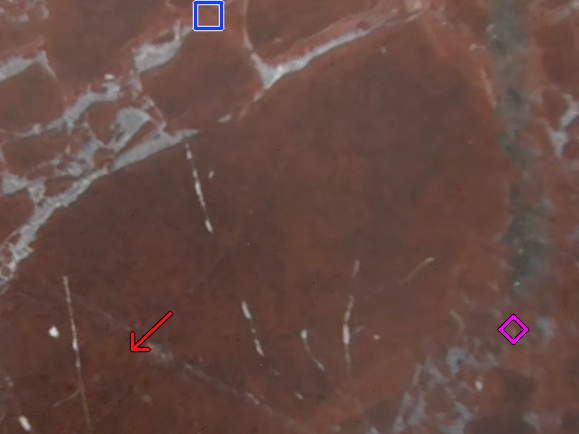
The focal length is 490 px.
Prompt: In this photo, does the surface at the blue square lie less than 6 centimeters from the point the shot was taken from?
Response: No.

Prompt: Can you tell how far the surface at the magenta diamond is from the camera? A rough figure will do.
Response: That's 14 centimeters.

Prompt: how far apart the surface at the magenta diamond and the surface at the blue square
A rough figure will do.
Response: They're about 10 centimeters apart.

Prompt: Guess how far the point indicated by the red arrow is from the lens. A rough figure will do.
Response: Roughly 10 centimeters.

